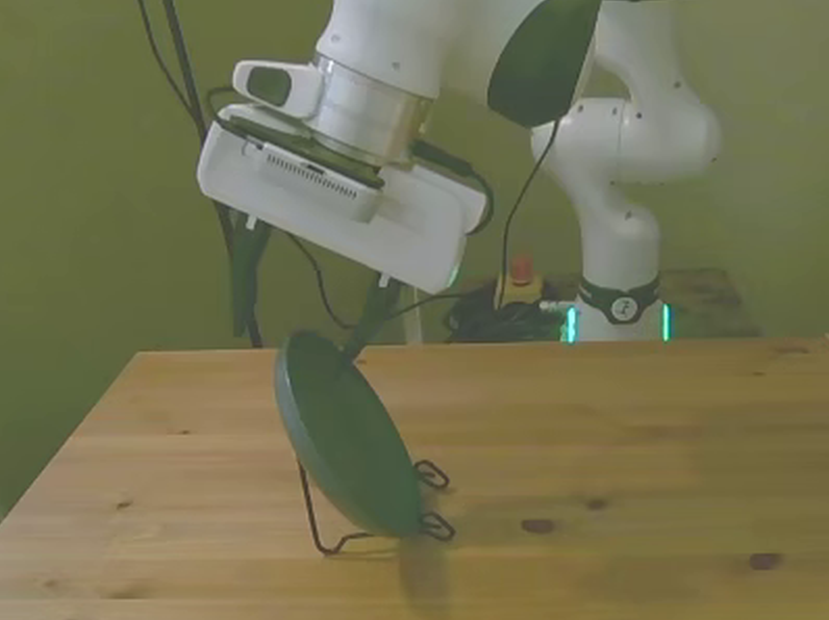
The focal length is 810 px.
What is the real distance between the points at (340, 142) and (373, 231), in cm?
6.8
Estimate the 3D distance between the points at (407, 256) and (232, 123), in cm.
15.1
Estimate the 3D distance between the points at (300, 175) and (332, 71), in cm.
8.0
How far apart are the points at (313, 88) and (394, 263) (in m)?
0.13
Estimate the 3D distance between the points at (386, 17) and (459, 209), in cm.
12.8
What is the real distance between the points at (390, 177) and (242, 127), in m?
0.11
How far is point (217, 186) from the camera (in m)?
0.59
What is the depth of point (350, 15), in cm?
51.5
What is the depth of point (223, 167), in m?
0.58
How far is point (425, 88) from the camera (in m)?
0.54
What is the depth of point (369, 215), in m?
0.58
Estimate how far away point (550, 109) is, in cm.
60.5
